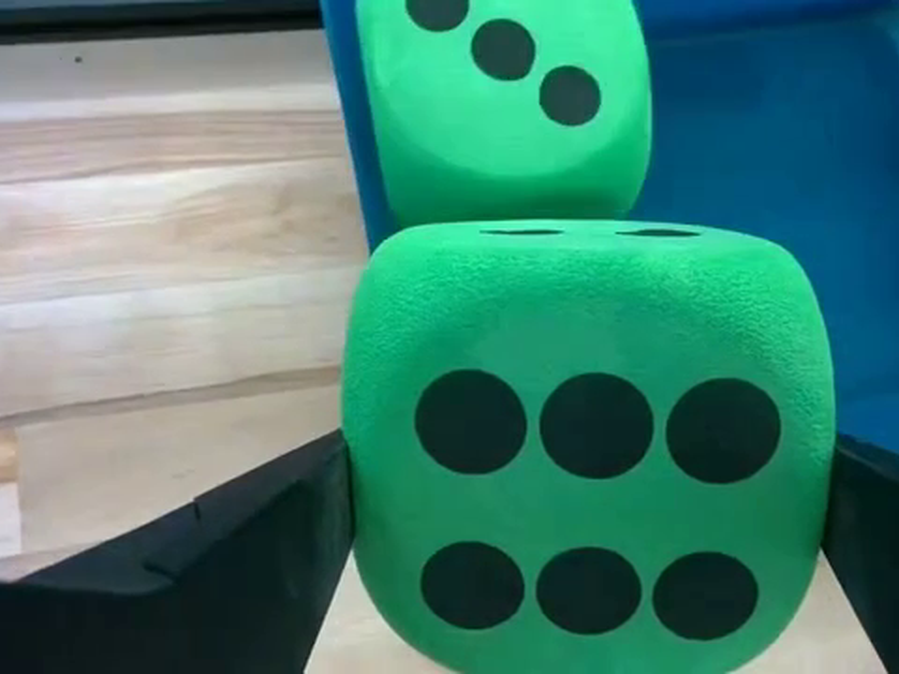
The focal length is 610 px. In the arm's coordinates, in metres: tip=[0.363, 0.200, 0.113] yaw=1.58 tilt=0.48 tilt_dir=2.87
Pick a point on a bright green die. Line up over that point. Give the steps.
Bright green die: at (592, 506)
Where the gripper would land: (585, 447)
Error right in the image ≈ -0.003 m
Error up in the image ≈ -0.008 m
Image right, in the arm's axes = (cos(yaw), sin(yaw)) = (cos(1.58), sin(1.58)) = (-0.009, 1.000)
Image up, in the arm's axes = (-sin(yaw), cos(yaw)) = (-1.000, -0.009)
Move = error right * image right + error up * image up = -0.003 * (-0.009, 1.000) + (-0.008) * (-1.000, -0.009) = (0.008, -0.003) m
Goal = tip + move = (0.363, 0.200) + (0.008, -0.003) = (0.371, 0.197) m
Distance to move = sqrt(0.008^2 + (-0.003)^2) = 0.009 m
Lined up before the move (within 0.02 m)? 0.009 < 0.02, so yes
